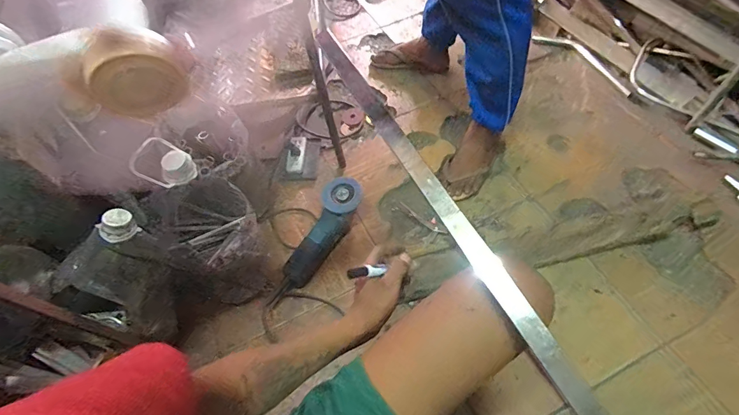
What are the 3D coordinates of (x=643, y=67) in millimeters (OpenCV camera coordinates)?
(773, -397, 1131)

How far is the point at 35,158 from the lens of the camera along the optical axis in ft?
1.92

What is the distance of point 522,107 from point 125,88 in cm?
106.0

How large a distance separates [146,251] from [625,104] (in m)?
1.25

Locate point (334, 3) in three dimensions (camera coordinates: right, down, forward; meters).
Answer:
(-0.131, -0.772, 1.513)

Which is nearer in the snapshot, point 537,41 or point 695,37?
point 695,37

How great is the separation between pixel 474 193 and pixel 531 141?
0.27 meters

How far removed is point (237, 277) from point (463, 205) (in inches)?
21.63

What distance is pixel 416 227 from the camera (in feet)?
3.21

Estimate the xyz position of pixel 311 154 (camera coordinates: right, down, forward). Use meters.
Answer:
(-0.154, -0.142, 1.070)

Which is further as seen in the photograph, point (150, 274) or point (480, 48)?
point (480, 48)

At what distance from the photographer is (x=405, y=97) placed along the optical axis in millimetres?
1201

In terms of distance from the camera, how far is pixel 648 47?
111.9 cm

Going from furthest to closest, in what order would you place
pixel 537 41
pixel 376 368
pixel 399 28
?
pixel 399 28 > pixel 537 41 > pixel 376 368

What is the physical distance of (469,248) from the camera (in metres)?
0.45

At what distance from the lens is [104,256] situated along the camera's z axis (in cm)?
61.9

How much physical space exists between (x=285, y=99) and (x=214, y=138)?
0.577 feet

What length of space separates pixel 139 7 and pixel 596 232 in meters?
0.92

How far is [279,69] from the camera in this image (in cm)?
90.6

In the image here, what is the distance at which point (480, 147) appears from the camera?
1004 mm

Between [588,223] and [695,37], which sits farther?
[695,37]

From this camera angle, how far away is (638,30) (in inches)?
44.67

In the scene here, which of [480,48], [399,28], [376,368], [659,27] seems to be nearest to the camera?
[376,368]
